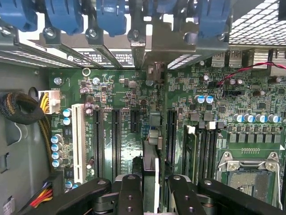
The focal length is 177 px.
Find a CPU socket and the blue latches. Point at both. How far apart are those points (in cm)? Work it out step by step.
CPU socket: at (250, 174), depth ≈ 20.7 cm
Blue latches: at (112, 13), depth ≈ 7.0 cm
Offset in the image plane ≈ 18.2 cm
Depth offset = 20.7 - 7.0 = 13.7 cm
Distance = √(offset in the image plane² + depth offset²) = √(18.2² + 13.7²) = 22.8 cm
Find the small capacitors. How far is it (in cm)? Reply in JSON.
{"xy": [206, 98], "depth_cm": 19.0}
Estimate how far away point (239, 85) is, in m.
0.20
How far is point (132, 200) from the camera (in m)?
0.08
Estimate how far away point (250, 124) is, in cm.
20.2
